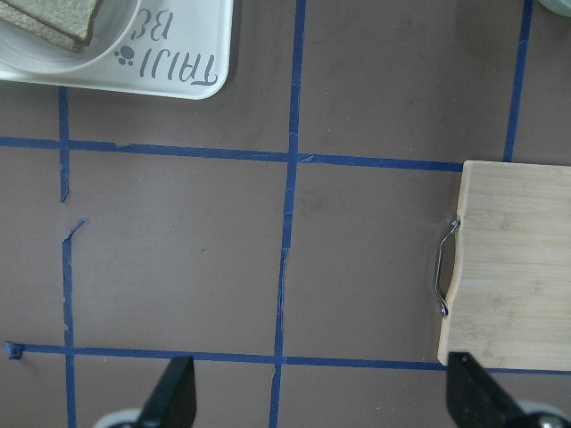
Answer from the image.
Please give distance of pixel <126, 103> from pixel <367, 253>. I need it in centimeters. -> about 30.9 cm
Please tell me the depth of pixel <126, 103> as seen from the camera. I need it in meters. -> about 0.439 m
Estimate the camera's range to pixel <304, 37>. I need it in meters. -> about 0.432 m
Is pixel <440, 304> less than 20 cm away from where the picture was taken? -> no
